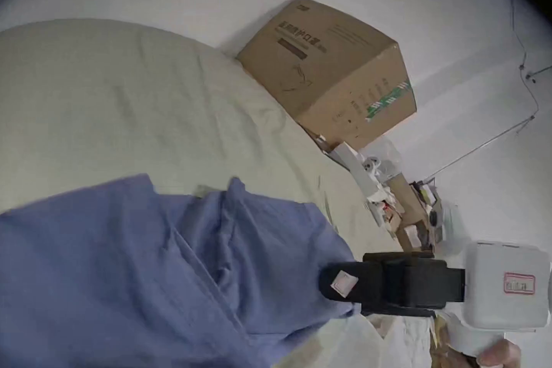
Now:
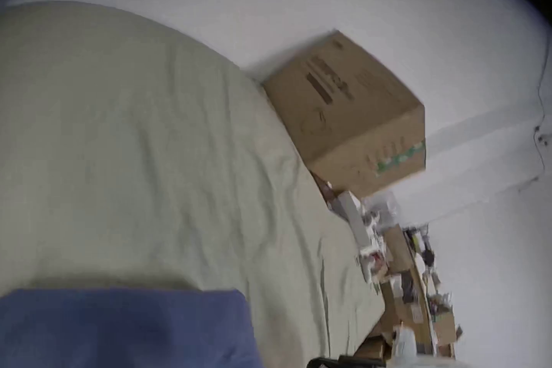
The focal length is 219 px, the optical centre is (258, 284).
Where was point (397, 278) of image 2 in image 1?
[412, 228]
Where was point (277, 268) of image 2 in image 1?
[271, 190]
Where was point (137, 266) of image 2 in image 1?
[114, 174]
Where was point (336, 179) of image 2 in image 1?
[328, 132]
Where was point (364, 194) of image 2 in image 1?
[361, 146]
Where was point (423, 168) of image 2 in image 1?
[415, 111]
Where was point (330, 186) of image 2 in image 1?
[324, 139]
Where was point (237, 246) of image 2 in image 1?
[222, 166]
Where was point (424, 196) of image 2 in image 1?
[425, 147]
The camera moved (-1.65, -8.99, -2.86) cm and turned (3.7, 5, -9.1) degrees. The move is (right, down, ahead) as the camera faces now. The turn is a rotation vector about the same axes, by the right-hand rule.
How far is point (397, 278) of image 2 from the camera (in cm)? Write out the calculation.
In image 1: (412, 228)
Lens distortion: too large to triangulate
Depth: about 132.4 cm
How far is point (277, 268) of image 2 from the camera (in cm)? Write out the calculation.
In image 1: (271, 190)
Lens distortion: too large to triangulate
Depth: about 33.6 cm
